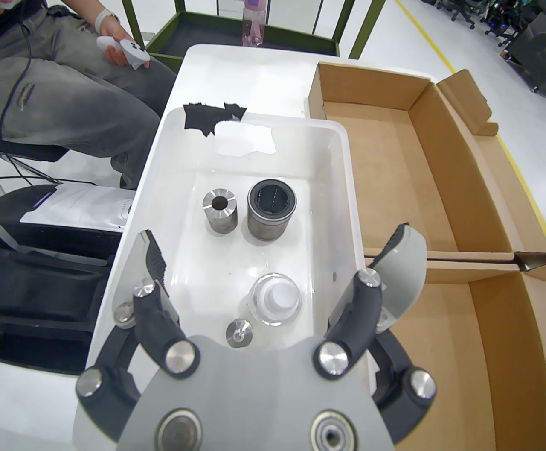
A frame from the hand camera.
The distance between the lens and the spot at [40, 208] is 20 inches.
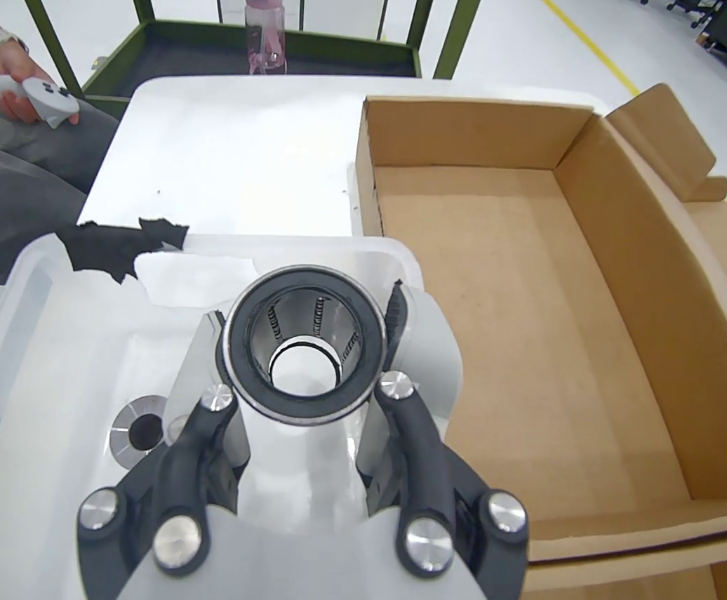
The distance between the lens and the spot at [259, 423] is 8 inches.
